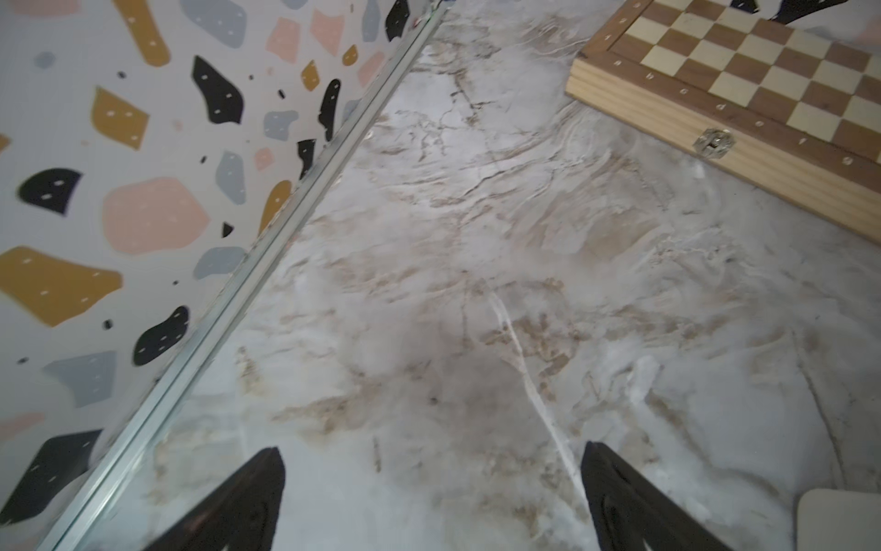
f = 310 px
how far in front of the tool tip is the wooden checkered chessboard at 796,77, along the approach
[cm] 19.8
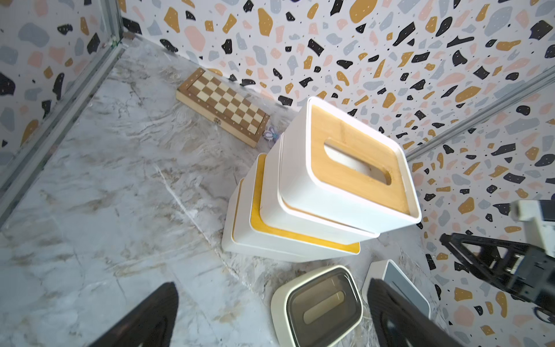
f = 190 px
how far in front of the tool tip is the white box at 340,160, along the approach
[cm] 16.4
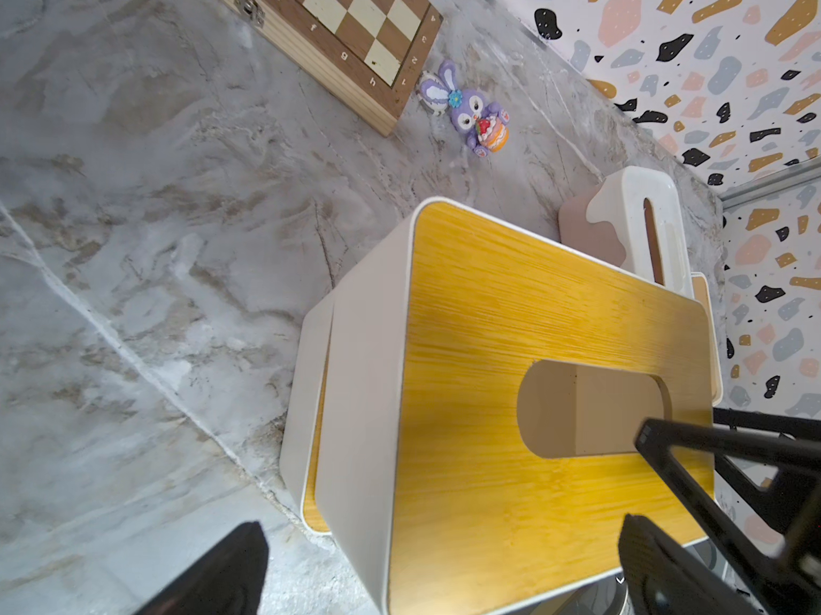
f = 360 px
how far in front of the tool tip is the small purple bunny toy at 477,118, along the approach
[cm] 34.1
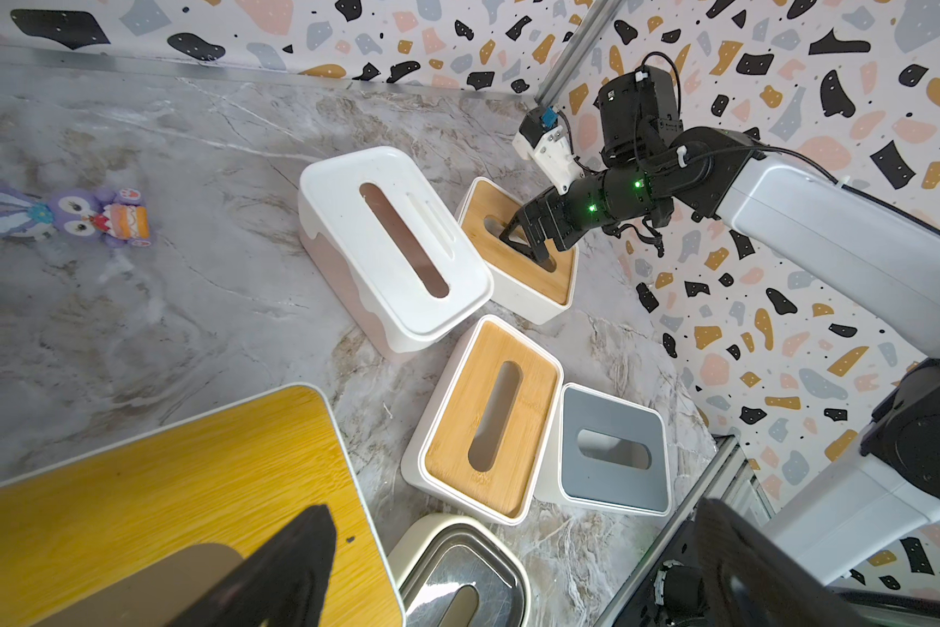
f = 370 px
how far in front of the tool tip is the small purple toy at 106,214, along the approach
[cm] 23.4
